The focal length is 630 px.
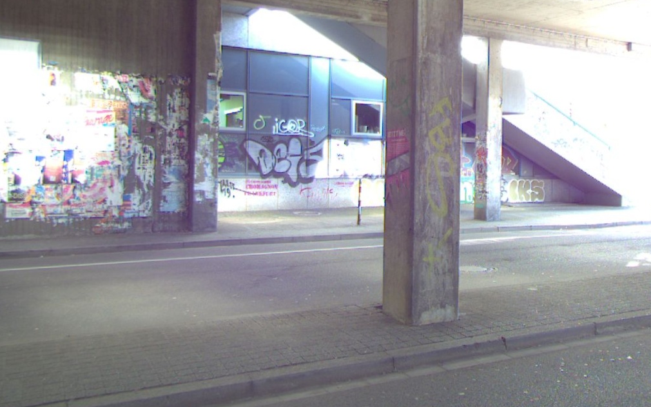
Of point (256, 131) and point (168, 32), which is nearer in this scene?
point (168, 32)

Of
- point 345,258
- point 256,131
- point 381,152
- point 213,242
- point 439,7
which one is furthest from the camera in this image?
point 256,131

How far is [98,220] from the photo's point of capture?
1227 cm

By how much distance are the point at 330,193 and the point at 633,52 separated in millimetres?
9723

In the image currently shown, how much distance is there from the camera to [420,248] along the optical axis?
5240 millimetres

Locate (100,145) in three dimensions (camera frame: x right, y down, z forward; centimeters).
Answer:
(-404, -103, 1218)

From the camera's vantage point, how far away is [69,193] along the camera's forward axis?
39.6ft

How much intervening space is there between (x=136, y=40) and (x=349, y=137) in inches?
281

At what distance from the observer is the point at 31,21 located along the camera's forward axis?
11.6 metres

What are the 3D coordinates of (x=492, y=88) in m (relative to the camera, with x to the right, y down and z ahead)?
(4.19, -2.76, 15.42)

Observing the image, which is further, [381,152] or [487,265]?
[487,265]

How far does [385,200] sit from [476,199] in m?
10.8

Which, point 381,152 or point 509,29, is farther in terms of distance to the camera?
point 509,29

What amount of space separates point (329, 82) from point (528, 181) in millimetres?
7871

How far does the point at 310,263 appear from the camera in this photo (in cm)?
912

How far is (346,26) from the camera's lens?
14822 mm

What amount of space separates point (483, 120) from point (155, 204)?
25.9 feet

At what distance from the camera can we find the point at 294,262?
923cm

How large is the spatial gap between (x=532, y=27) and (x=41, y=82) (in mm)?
11360

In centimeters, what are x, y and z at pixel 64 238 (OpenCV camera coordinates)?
(-430, 54, 1138)

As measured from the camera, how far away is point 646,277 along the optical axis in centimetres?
700

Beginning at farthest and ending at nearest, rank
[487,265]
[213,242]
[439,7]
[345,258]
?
[213,242] > [345,258] > [487,265] > [439,7]

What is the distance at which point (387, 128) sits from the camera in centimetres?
548
